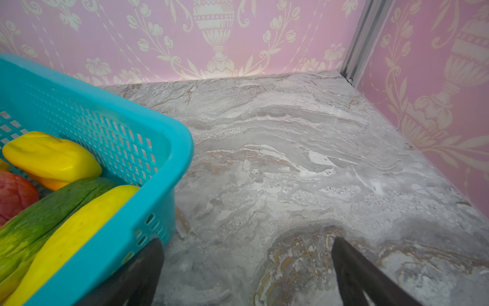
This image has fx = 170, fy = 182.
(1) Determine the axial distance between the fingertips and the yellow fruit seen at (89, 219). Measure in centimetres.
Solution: Approximately 2.7 cm.
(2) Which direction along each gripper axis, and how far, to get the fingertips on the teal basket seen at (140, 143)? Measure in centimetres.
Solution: 8.9 cm to the left; 2.8 cm up; 6.8 cm forward.
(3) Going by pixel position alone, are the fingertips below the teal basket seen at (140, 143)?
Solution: Yes.
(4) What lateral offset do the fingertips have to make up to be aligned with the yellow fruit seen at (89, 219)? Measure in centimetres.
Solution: 11.4 cm to the left.
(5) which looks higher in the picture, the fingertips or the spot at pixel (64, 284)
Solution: The fingertips.
